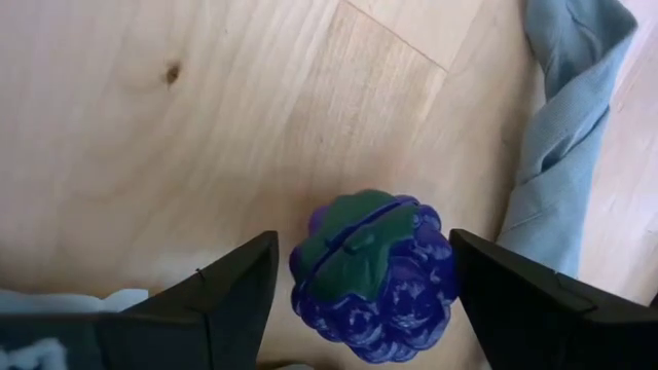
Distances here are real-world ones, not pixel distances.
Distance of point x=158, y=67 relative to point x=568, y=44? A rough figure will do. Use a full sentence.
The distance separating point x=568, y=44 and point x=158, y=67 is roughly 135 mm.

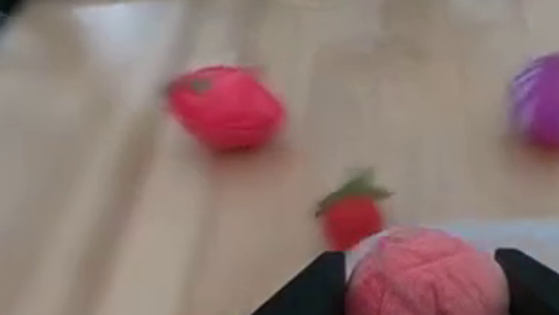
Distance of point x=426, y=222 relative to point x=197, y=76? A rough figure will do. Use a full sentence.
The distance separating point x=197, y=76 and point x=426, y=222 is roughly 155 mm.

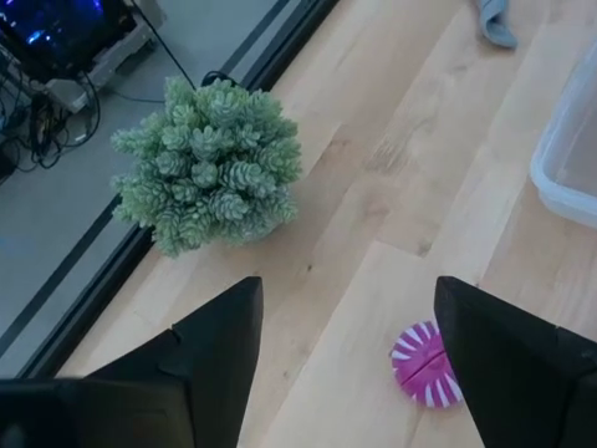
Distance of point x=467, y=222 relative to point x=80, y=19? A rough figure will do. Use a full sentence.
The distance separating point x=80, y=19 and point x=467, y=222 is roughly 2402 mm.

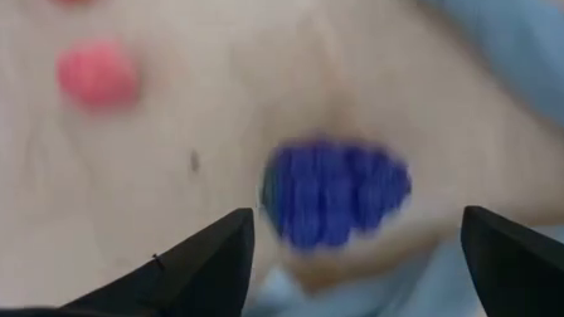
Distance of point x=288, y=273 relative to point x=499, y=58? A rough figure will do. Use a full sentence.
The distance separating point x=499, y=58 and point x=288, y=273 is roughly 137 mm.

